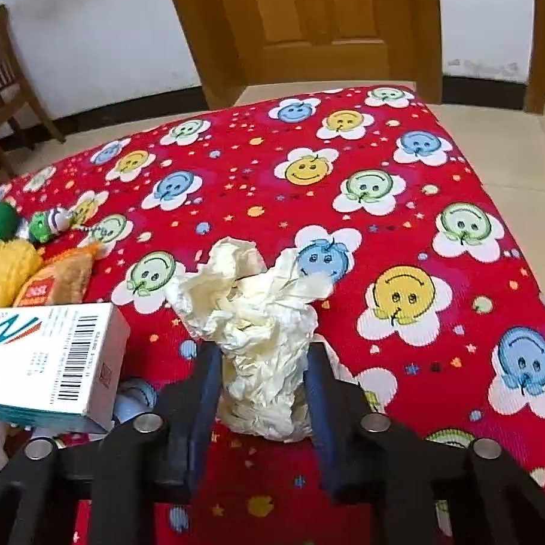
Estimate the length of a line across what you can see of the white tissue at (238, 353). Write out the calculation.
Real size ≈ 6.8 cm
Opposite edges: (227, 426), (255, 246)
Size in pixels = √((255 - 227)² + (426 - 246)²) = 182 px
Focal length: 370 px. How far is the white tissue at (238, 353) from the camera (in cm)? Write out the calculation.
Distance from the camera = focal length × real size / size in pixels = 370 × 6.8 / 182 = 13.8 cm
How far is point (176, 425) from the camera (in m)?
0.078
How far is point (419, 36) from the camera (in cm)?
107.0
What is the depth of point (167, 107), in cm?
160.1
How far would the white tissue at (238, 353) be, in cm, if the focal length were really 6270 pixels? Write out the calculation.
Distance from the camera = focal length × real size / size in pixels = 6270 × 6.8 / 182 = 234.3 cm
